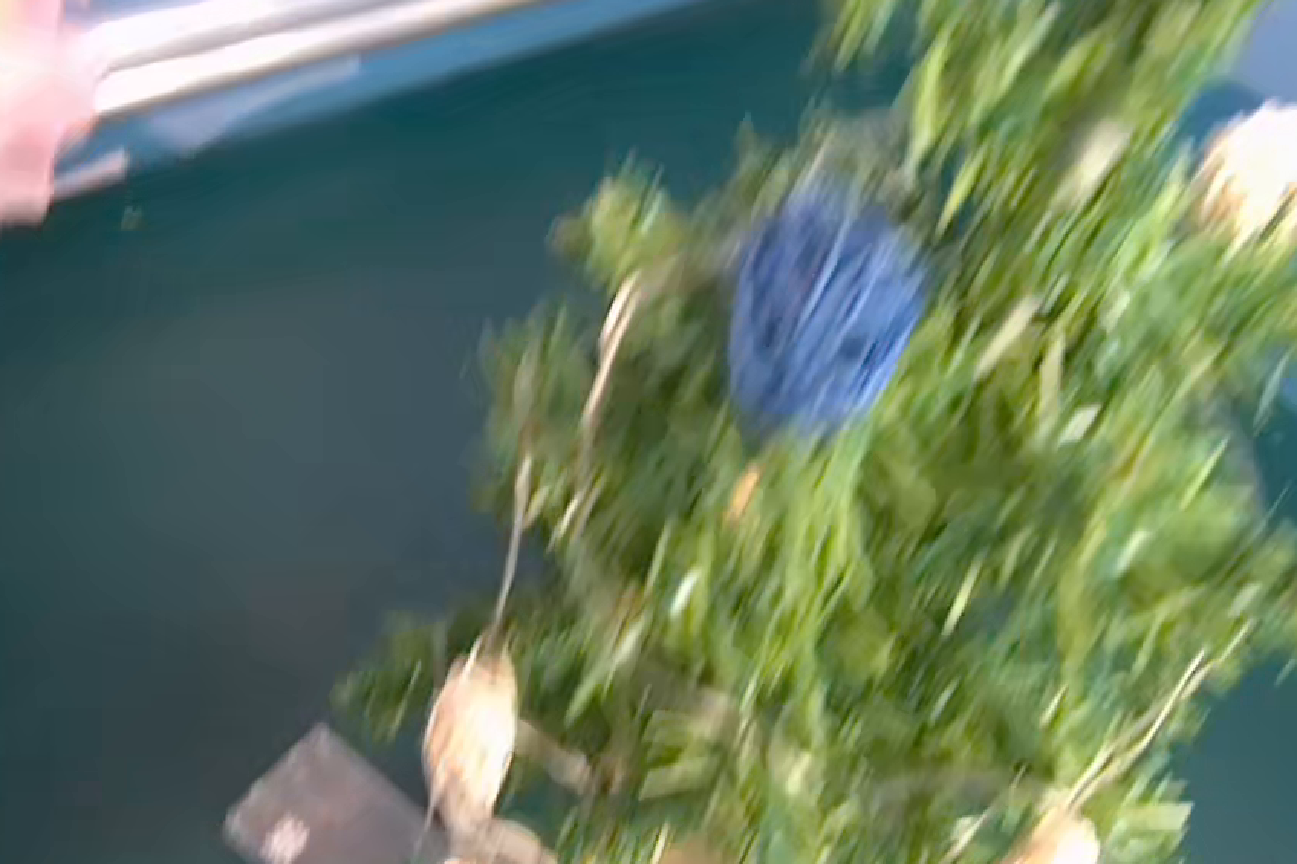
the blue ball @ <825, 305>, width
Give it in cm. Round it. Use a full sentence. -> The span of the blue ball @ <825, 305> from edge to edge is 3 centimeters.
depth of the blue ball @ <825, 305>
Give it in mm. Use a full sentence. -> Looking through the camera, the blue ball @ <825, 305> is about 149 millimeters away.
